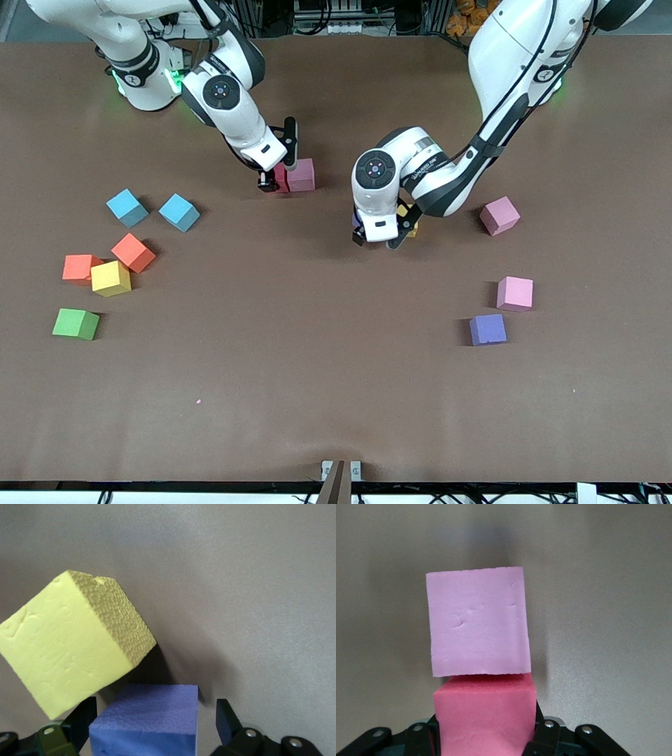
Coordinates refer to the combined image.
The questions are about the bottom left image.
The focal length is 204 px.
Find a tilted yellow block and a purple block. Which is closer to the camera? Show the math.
Tilted yellow block: at (74, 646), depth ≈ 10.1 cm
Purple block: at (146, 714), depth ≈ 12.2 cm
Compare the depths: 10.1 < 12.2
Closer: tilted yellow block
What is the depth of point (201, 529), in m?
0.139
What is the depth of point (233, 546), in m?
0.138
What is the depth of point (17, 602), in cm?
17.0
